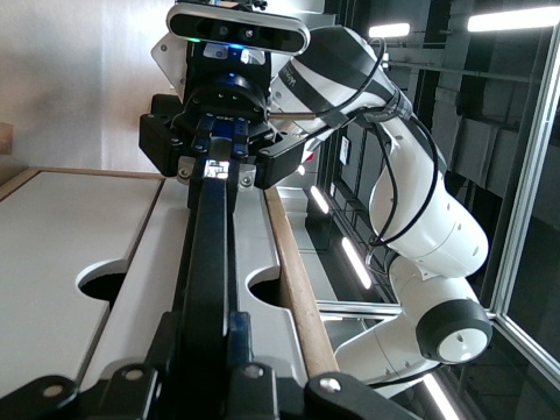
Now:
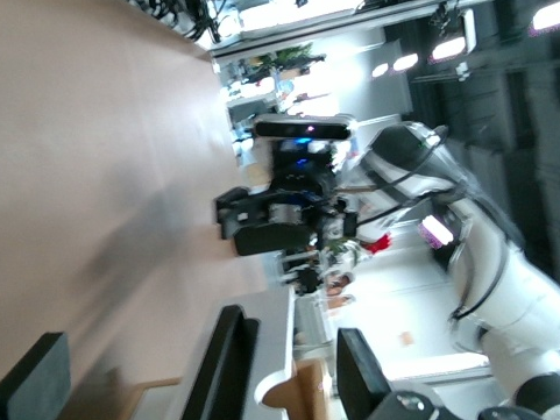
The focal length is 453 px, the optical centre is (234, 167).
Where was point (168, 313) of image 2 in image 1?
[80, 125]
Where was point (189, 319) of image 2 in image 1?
[98, 152]
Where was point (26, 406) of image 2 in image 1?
on the gripper
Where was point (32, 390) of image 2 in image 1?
on the gripper
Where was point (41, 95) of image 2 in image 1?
out of view
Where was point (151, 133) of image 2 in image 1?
out of view
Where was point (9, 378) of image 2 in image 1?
on the gripper
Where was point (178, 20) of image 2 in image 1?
out of view
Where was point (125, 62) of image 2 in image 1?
out of view
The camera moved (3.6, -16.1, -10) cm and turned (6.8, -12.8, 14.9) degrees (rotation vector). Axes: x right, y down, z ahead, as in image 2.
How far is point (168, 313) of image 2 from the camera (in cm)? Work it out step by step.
In image 1: (80, 125)
Lens distortion: small
Corrected for the turn = (80, 125) rotated by (-6.8, 12.8, -14.9) degrees = (187, 206)
Disparity in y = 206 − 313 = -107 px
Pixels from centre = 206 − 167 = 39 px
Depth = (focal length × move down − pixels from centre × move ahead) ÷ disparity = (453 × (-16.1) − 39 × (-10)) ÷ (-107) = (-7293.3 − (-390)) ÷ (-107) = -6903.3 ÷ (-107) = 64.5 cm
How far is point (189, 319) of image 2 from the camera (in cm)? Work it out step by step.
In image 1: (98, 152)
Lens distortion: small
Corrected for the turn = (98, 152) rotated by (-6.8, 12.8, -14.9) degrees = (209, 227)
Disparity in y = 227 − 319 = -92 px
Pixels from centre = 227 − 167 = 60 px
Depth = (focal length × move down − pixels from centre × move ahead) ÷ disparity = (453 × (-16.1) − 60 × (-10)) ÷ (-92) = (-7293.3 − (-600)) ÷ (-92) = -6693.3 ÷ (-92) = 72.8 cm
